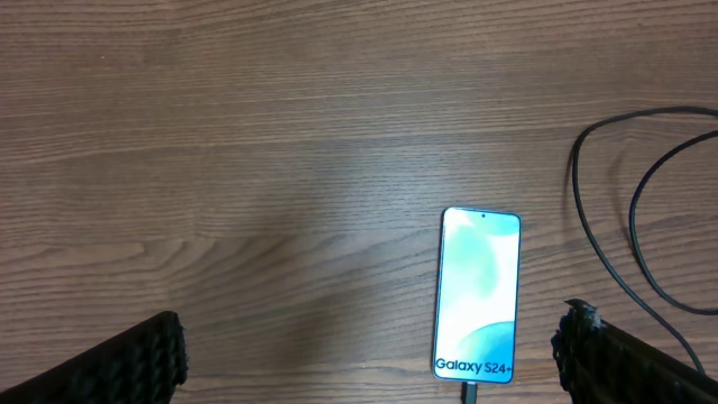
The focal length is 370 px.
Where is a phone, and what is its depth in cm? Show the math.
Position in the image: (478, 294)
Opposite edges: (438, 293), (517, 297)
Span in the image = sqrt((517 - 438)^2 + (297 - 293)^2) = 79 px
Real span: about 7.5 cm
Distance = focal length * real span / span in the image = 370 * 7.5 / 79 = 35.1 cm
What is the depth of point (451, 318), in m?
0.34
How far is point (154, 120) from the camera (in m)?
0.35
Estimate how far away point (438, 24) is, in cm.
37.6
